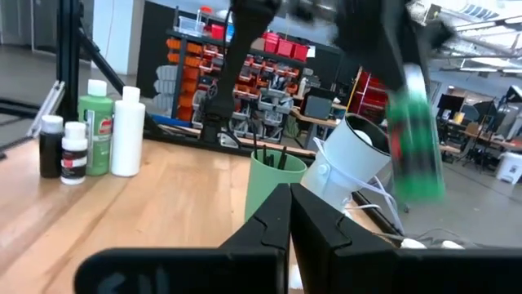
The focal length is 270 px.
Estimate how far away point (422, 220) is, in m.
2.634
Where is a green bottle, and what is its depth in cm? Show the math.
Location: (95, 105)
Edge pixels: (95, 80), (95, 175)
Apparent size = 175 - 80 = 95 px
Real size ≈ 16.5 cm
Depth = focal length * real size / apparent size = 270 * 16.5 / 95 = 46.9 cm
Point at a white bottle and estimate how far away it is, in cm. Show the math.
Location: (129, 109)
Edge pixels: (125, 176), (131, 86)
Apparent size = sqrt((131 - 125)^2 + (176 - 86)^2) = 90 px
Real size ≈ 16.4 cm
Depth = focal length * real size / apparent size = 270 * 16.4 / 90 = 49.2 cm
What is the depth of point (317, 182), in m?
0.473
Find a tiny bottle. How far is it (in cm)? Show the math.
Location: (51, 133)
Edge pixels: (48, 177), (52, 115)
Apparent size = sqrt((52 - 48)^2 + (177 - 115)^2) = 62 px
Real size ≈ 10.3 cm
Depth = focal length * real size / apparent size = 270 * 10.3 / 62 = 44.9 cm
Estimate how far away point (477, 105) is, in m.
4.797
